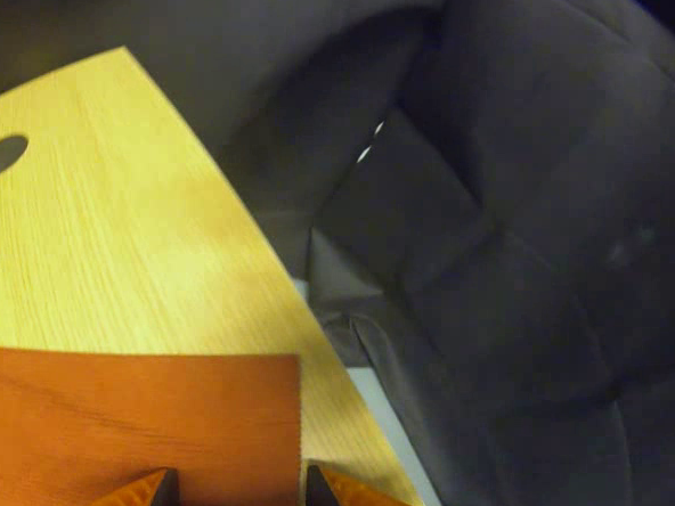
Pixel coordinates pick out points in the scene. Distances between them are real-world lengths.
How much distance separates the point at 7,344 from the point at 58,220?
79 mm

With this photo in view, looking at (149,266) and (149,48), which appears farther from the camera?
(149,48)

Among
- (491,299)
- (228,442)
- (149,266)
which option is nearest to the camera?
(228,442)

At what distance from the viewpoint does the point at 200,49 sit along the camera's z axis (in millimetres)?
328

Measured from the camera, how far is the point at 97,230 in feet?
0.50

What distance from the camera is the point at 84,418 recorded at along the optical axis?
0.345 feet

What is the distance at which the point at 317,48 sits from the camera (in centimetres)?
39.1

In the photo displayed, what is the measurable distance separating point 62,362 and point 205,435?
72 mm

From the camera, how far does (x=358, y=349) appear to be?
3.006 ft

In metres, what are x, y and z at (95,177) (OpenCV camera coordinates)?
(-0.131, -0.055, 0.170)

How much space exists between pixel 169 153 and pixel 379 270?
0.63 metres

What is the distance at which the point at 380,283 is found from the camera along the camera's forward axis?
80.0cm

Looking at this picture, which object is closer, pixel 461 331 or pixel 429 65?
pixel 429 65

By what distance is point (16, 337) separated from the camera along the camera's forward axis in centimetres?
11.4

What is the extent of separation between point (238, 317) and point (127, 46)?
34.8 cm

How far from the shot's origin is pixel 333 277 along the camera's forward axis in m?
0.87

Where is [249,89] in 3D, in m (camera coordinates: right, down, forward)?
(-0.096, -0.241, 0.420)
